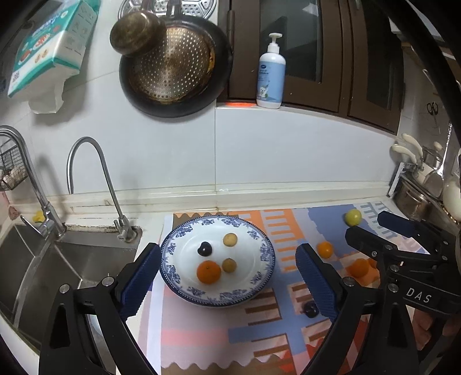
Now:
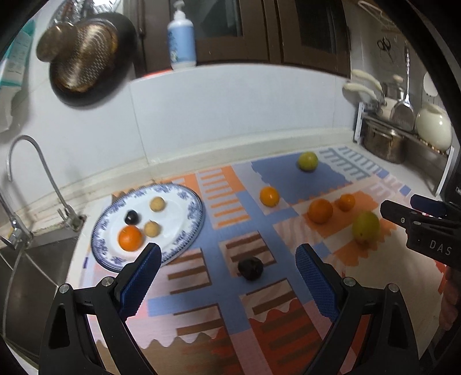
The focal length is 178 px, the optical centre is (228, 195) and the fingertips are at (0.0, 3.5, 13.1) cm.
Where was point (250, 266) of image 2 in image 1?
[310, 307]
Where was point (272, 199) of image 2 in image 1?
[328, 252]
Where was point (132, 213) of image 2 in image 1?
[205, 244]
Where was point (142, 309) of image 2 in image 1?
[222, 336]
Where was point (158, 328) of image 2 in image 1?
[238, 352]
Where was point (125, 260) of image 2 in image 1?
[204, 292]
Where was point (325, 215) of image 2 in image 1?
[362, 271]
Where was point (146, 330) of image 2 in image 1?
[227, 353]
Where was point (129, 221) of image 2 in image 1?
[203, 253]
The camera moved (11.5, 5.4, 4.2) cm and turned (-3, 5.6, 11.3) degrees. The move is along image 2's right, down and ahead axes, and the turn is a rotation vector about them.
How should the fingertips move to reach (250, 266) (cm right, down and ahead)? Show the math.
In image 1: (310, 307)
Lens distortion: too large to triangulate
Depth by eye ≈ 18.5 cm
Right of the camera ≈ 2.4 cm
Down from the camera ≈ 7.8 cm
Offset = (right, down, depth) − fingertips = (2.4, 7.8, 18.5) − (0.0, 3.5, 13.1) = (2.4, 4.3, 5.4) cm
Would the fingertips close on that exact spot? no
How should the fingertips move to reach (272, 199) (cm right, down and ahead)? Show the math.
In image 1: (328, 252)
Lens distortion: too large to triangulate
Depth by eye ≈ 28.5 cm
Right of the camera ≈ 7.3 cm
Down from the camera ≈ 0.6 cm
Offset = (right, down, depth) − fingertips = (7.3, 0.6, 28.5) − (0.0, 3.5, 13.1) = (7.3, -2.9, 15.4) cm
Would the fingertips close on that exact spot? no
